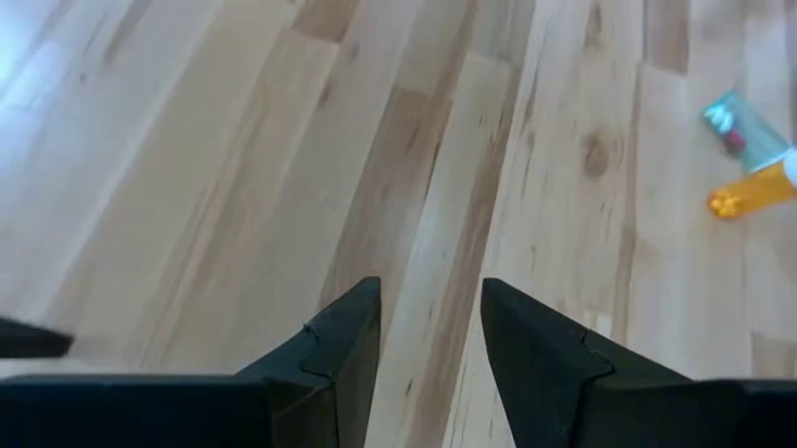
(1) How deep is the yellow bottle at (765,188) relative to the fingertips, in the gripper's pointing direction? Answer in inches. A rough figure will do. Tell me briefly.
Solution: About 6 inches, forward only.
(2) Work out how far left or right the yellow bottle at (765,188) is from the claw. Answer in inches. A rough figure will do. Tell me briefly.
Solution: Just about 9 inches to the right.
